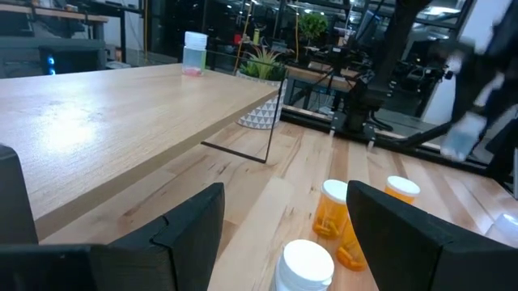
[request] Which side of the frame, right or left, is free of the white cap seen at 400,184?
[reply] left
[request] With +z pointing forward from the camera, does the white bottle seen at 304,267 have the lesser z coordinate compared with the white cap seen at 400,184?
[reply] yes
[request] So that the arms' paths don't cross, which object should the right-hand arm in the image handle, the white cap seen at 400,184 or the white bottle seen at 304,267?
[reply] the white cap
[request] Zoomed in at the top of this image and scrolling down, which of the white bottle seen at 304,267 or the white cap seen at 400,184 comes into view first?
[reply] the white cap
